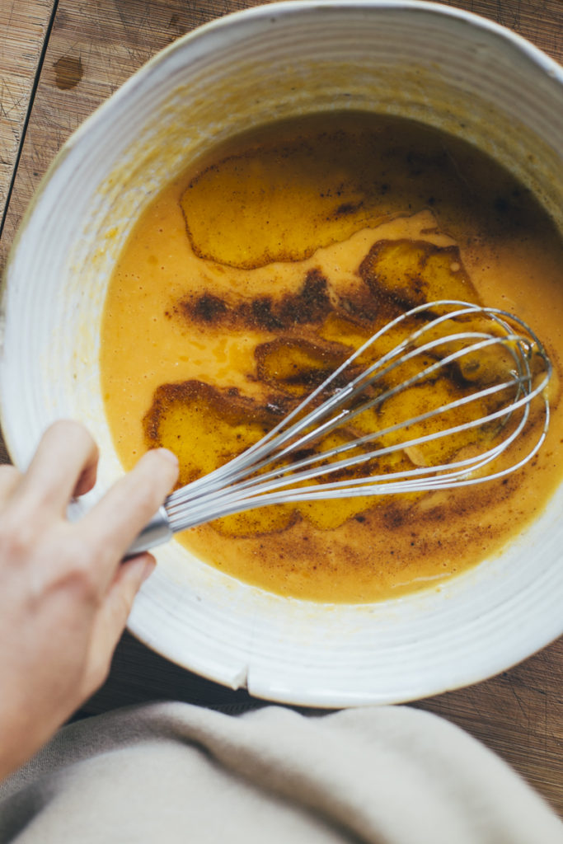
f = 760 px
Report the depth value at the whisk at column 372, row 394.
(a) 158 mm
(b) 80 mm
(c) 314 mm
(d) 625 mm
c

Report the depth value at the spot at column 264, row 134.
(a) 310 mm
(b) 186 mm
a

Report the depth value at the spot at column 486, row 260.
(a) 650 mm
(b) 313 mm
(c) 1353 mm
b

